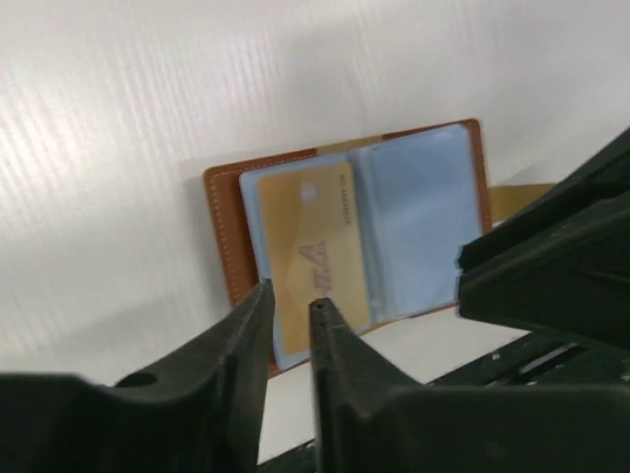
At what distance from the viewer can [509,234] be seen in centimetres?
14.9

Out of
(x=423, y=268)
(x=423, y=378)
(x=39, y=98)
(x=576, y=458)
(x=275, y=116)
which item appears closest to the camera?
(x=576, y=458)

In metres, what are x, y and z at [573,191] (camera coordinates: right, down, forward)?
(0.077, -0.013, 0.137)

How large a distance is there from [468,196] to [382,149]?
0.198 ft

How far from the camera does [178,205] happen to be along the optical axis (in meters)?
0.214

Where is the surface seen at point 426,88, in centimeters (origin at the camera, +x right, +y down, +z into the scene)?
(6.1, -8.1, 25.4)

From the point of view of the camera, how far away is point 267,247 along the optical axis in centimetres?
20.8

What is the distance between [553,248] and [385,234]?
12.1 cm

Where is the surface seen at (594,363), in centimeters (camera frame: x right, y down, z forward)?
(20.3, 9.2, 33.0)

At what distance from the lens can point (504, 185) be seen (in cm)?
27.9

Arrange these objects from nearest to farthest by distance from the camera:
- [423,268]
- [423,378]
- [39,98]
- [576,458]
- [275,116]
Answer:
[576,458] < [39,98] < [275,116] < [423,268] < [423,378]

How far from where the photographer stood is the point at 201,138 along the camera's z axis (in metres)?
0.214

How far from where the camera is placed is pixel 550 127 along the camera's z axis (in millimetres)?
289

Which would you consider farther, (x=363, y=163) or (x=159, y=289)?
(x=363, y=163)

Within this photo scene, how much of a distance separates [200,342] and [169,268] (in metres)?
0.125

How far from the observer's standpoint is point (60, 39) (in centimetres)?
19.0

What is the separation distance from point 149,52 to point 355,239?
0.425 feet

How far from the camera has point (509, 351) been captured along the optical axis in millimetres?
300

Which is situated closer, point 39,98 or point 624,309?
point 624,309

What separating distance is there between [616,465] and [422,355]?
0.252 meters

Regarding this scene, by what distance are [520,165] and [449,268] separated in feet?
0.272

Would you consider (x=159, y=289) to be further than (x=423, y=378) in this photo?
No

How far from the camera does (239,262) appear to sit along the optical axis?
22.2 cm
